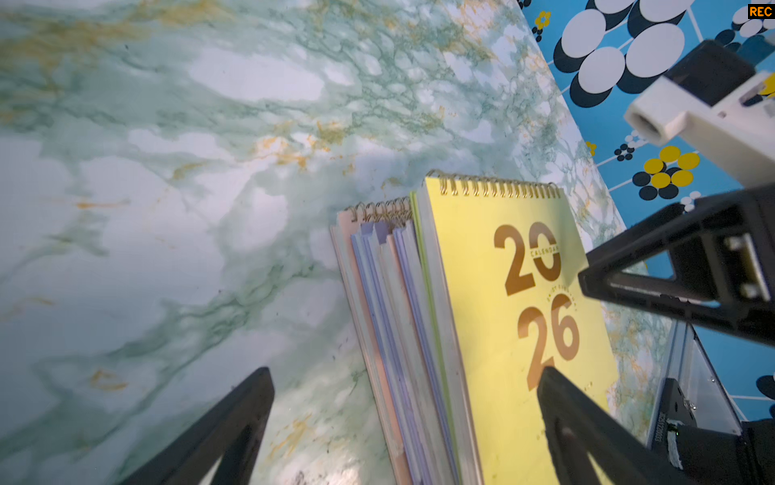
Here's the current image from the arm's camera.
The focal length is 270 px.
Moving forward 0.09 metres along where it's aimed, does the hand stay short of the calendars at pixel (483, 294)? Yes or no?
no
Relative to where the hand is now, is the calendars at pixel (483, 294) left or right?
right
